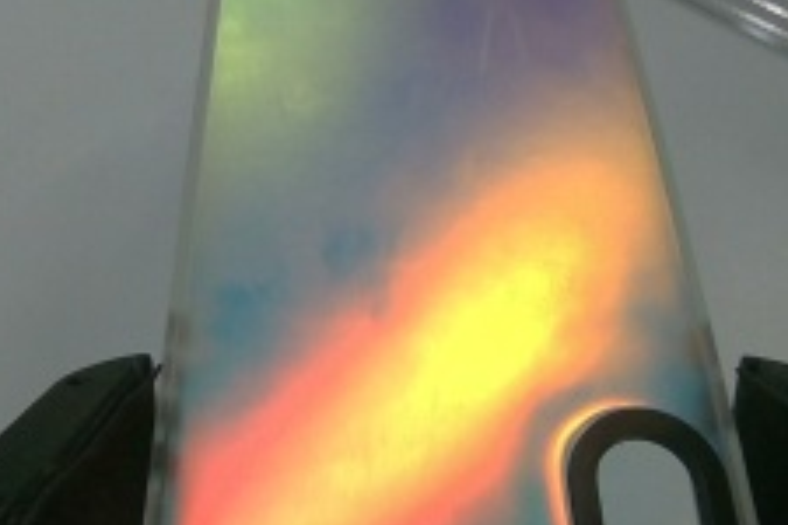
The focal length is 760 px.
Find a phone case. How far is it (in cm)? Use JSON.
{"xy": [439, 334], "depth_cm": 8.9}
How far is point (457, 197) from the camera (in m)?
0.098
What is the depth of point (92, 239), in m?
0.220
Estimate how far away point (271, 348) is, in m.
0.089
